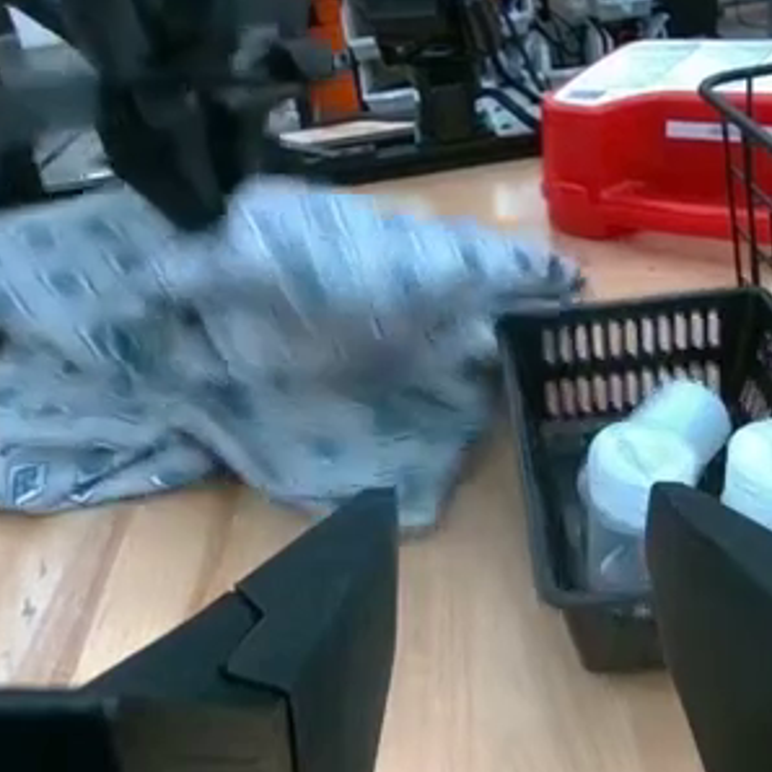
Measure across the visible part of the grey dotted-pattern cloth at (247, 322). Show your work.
Physical size ≈ 12.9 cm
Endpoints: (240, 475), (254, 180)
Size in pixels = √((254 − 240)² + (475 − 180)²) = 295 px
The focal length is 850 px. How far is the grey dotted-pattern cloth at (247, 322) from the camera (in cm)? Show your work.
Depth = focal length × physical size ÷ size in pixels = 850 × 12.9 ÷ 295 = 37.2 cm
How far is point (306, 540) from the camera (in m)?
0.088
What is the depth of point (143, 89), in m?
0.346
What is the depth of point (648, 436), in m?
0.277
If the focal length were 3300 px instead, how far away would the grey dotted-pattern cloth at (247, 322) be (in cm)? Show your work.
Depth = focal length × physical size ÷ size in pixels = 3300 × 12.9 ÷ 295 = 144.3 cm
